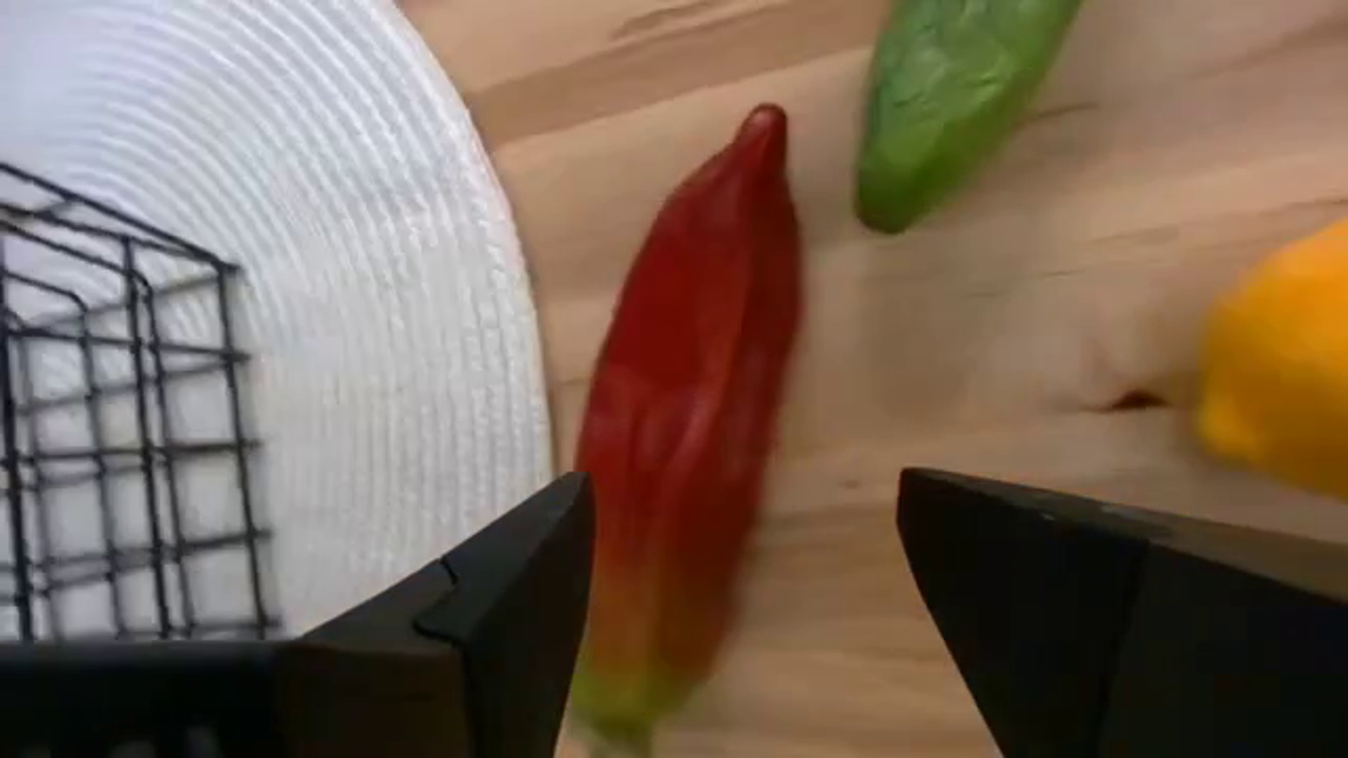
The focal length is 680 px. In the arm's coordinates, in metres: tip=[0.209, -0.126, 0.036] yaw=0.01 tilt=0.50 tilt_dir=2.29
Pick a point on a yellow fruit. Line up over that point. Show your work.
Yellow fruit: at (1285, 361)
Going straight down, the gripper lands at: (809, 460)
Error right in the picture ≈ 0.080 m
Error up in the picture ≈ 0.022 m
Picture right, in the arm's axes = (cos(yaw), sin(yaw)) = (cos(0.01), sin(0.01)) = (1.000, 0.010)
Picture up, in the arm's axes = (-sin(yaw), cos(yaw)) = (-0.010, 1.000)
Move = error right · picture right + error up · picture up = 0.080 · (1.000, 0.010) + 0.022 · (-0.010, 1.000) = (0.080, 0.023) m
New position = tip + move = (0.209, -0.126) + (0.080, 0.023) = (0.289, -0.103) m
Distance to move = √(0.080² + 0.023²) = 0.083 m
Lined up before moving (within 0.02 m)? 0.083 ≥ 0.02, so no
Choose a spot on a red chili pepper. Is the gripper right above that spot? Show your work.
Red chili pepper: at (685, 422)
Going straight down, the gripper lands at: (809, 460)
Error right in the picture ≈ -0.022 m
Error up in the picture ≈ 0.010 m
Picture right, in the arm's axes = (cos(yaw), sin(yaw)) = (cos(0.01), sin(0.01)) = (1.000, 0.010)
Picture up, in the arm's axes = (-sin(yaw), cos(yaw)) = (-0.010, 1.000)
Move = error right · picture right + error up · picture up = -0.022 · (1.000, 0.010) + 0.010 · (-0.010, 1.000) = (-0.022, 0.010) m
New position = tip + move = (0.209, -0.126) + (-0.022, 0.010) = (0.187, -0.116) m
Distance to move = √((-0.022)² + 0.010²) = 0.024 m
Lined up (within 0.02 m)? 0.024 ≥ 0.02, so no
